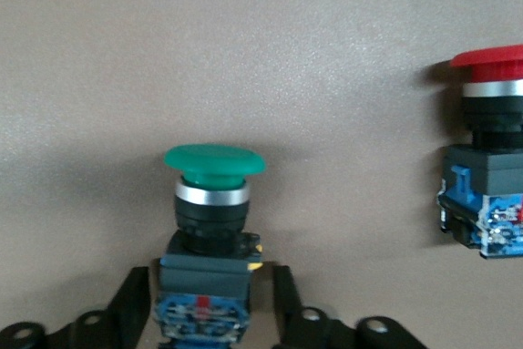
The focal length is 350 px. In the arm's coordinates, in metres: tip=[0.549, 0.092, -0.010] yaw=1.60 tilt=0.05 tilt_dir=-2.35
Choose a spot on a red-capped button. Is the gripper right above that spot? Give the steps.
Red-capped button: at (497, 64)
Going straight down, the gripper lands at: (210, 282)
Offset right in the picture ≈ 0.106 m
Offset up in the picture ≈ 0.094 m
Picture right, in the arm's axes = (cos(yaw), sin(yaw)) = (cos(1.60), sin(1.60)) = (-0.029, 1.000)
Picture up, in the arm's axes = (-sin(yaw), cos(yaw)) = (-1.000, -0.029)
Move = offset right · picture right + offset up · picture up = 0.106 · (-0.029, 1.000) + 0.094 · (-1.000, -0.029) = (-0.097, 0.103) m
New position = tip + move = (0.549, 0.092) + (-0.097, 0.103) = (0.452, 0.195) m
Distance to move = √((-0.097)² + 0.103²) = 0.141 m
Lined up (within 0.02 m)? 0.141 ≥ 0.02, so no
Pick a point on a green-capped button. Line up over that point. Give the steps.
Green-capped button: at (216, 167)
Going straight down, the gripper lands at: (210, 282)
Offset right in the picture ≈ 0.006 m
Offset up in the picture ≈ 0.058 m
Picture right, in the arm's axes = (cos(yaw), sin(yaw)) = (cos(1.60), sin(1.60)) = (-0.029, 1.000)
Picture up, in the arm's axes = (-sin(yaw), cos(yaw)) = (-1.000, -0.029)
Move = offset right · picture right + offset up · picture up = 0.006 · (-0.029, 1.000) + 0.058 · (-1.000, -0.029) = (-0.058, 0.004) m
New position = tip + move = (0.549, 0.092) + (-0.058, 0.004) = (0.491, 0.096) m
Distance to move = √((-0.058)² + 0.004²) = 0.058 m
Lined up before moving (within 0.02 m)? 0.058 ≥ 0.02, so no
